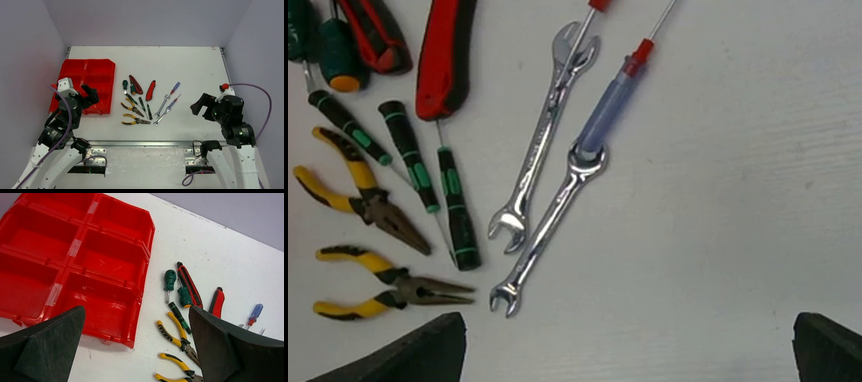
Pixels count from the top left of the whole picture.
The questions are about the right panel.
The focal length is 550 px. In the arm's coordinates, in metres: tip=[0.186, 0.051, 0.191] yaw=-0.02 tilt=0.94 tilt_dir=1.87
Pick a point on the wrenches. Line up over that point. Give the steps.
Wrenches: pixel (541, 147)
Going straight down, the gripper lands at: (764, 290)
Offset right in the image ≈ -0.154 m
Offset up in the image ≈ 0.101 m
Image right, in the arm's axes = (cos(yaw), sin(yaw)) = (cos(-0.02), sin(-0.02)) = (1.000, -0.020)
Image up, in the arm's axes = (-sin(yaw), cos(yaw)) = (0.020, 1.000)
Move = offset right × image right + offset up × image up = -0.154 × (1.000, -0.020) + 0.101 × (0.020, 1.000) = (-0.152, 0.104) m
Goal = tip + move = (0.186, 0.051) + (-0.152, 0.104) = (0.034, 0.155) m
Distance to move = √((-0.152)² + 0.104²) = 0.184 m
Lined up before the move (within 0.02 m)? 0.184 ≥ 0.02, so no
